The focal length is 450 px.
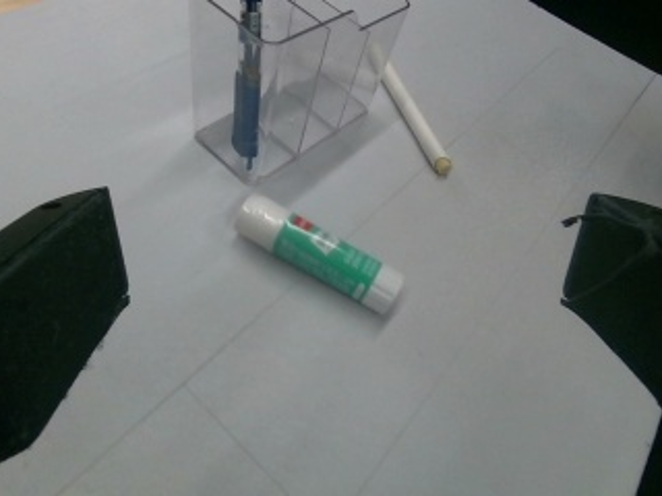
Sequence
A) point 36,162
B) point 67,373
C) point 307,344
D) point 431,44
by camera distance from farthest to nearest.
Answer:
point 431,44, point 36,162, point 307,344, point 67,373

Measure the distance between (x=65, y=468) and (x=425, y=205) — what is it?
0.247 m

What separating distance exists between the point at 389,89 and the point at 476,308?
0.629ft

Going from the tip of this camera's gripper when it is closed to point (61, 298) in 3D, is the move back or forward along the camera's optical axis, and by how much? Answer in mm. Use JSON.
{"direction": "back", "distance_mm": 40}

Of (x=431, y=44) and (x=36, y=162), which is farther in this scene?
(x=431, y=44)

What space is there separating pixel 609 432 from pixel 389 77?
285 millimetres

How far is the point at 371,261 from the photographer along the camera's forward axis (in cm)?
24.3

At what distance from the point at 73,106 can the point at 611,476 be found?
37.9cm

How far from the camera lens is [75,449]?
0.604 feet

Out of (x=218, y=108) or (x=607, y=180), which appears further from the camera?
(x=607, y=180)

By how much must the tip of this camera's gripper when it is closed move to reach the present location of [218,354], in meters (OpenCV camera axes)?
(-0.057, 0.057, 0.113)

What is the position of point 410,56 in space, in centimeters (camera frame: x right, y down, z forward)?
(7.1, -17.1, 40.3)

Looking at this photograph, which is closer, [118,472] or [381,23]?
[118,472]

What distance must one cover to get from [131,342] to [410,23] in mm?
384

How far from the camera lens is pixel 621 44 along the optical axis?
21.08 inches

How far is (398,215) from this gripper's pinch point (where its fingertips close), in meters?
0.194

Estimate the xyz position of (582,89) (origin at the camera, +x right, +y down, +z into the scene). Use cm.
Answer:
(24.1, -15.2, 43.7)

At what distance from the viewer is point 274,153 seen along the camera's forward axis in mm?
279

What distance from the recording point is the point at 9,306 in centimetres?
5.9

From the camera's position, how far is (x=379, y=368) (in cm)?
23.6

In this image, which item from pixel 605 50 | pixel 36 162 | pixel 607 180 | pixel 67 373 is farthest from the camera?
pixel 605 50

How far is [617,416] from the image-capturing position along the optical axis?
0.836 feet

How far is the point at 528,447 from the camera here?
232 mm

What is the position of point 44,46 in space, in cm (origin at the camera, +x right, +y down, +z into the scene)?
(-20.2, -14.2, 30.7)

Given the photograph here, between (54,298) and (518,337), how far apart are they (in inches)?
10.05

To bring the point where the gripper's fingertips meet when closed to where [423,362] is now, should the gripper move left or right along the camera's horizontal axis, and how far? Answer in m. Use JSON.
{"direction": "right", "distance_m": 0.049}

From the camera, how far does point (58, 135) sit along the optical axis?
0.269 metres
